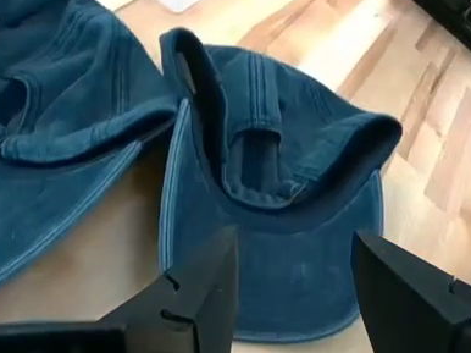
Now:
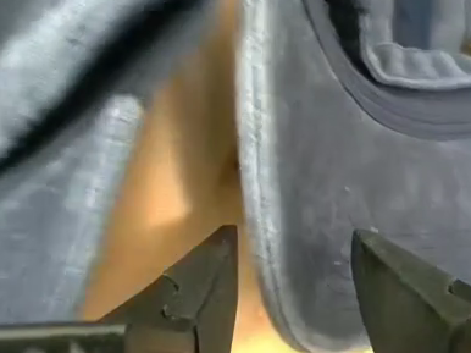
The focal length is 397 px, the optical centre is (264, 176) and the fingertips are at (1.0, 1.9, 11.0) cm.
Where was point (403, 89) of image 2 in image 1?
[243, 204]
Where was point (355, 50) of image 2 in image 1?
[219, 181]
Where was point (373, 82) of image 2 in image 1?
[228, 197]
